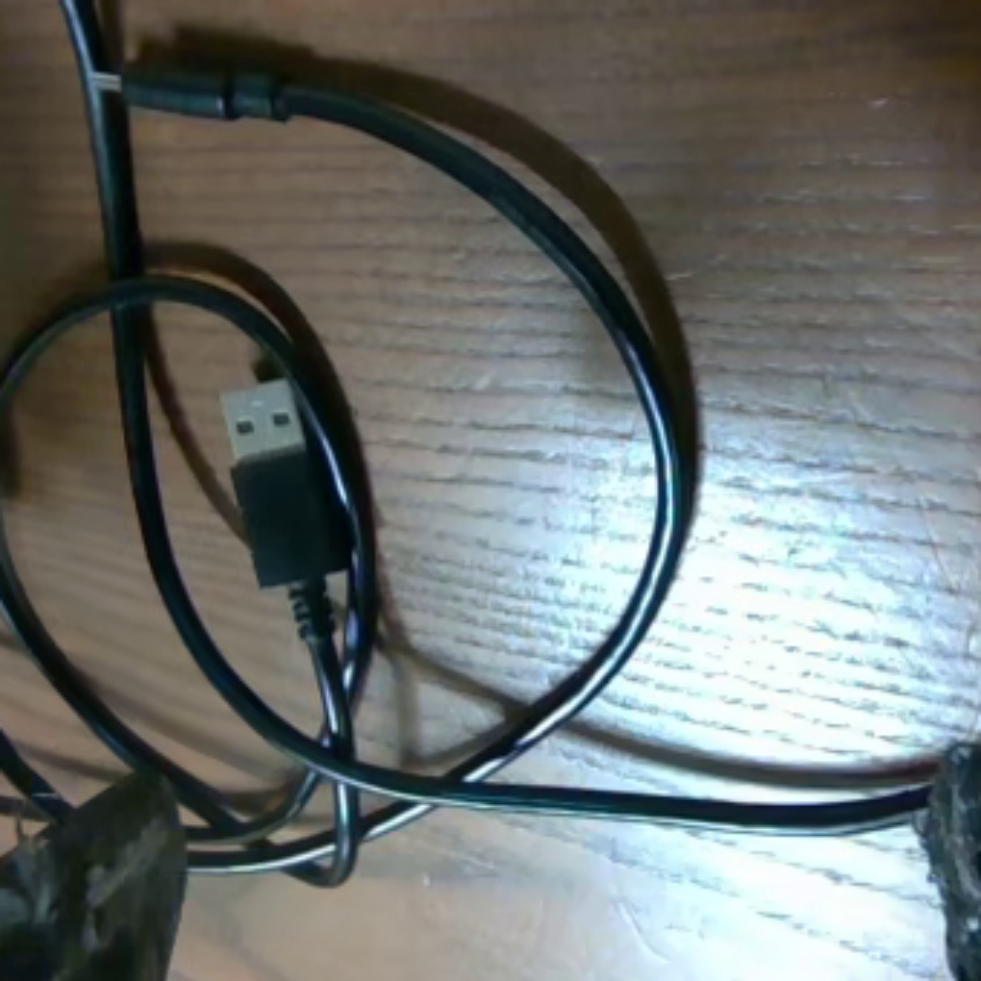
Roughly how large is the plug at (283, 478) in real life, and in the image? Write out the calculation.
Real span ≈ 3.4 cm
Edge pixels: (259, 384), (311, 582)
Apparent span = √((311 - 259)² + (582 - 384)²) = 205 px
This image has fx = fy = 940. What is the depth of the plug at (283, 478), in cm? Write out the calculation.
Depth = focal length × real span / apparent span = 940 × 3.4 / 205 = 15.6 cm
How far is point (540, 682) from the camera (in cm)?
15.9
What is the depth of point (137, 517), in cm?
17.6
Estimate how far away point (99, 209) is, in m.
0.157
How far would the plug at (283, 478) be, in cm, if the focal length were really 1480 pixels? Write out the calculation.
Depth = focal length × real span / apparent span = 1480 × 3.4 / 205 = 24.5 cm
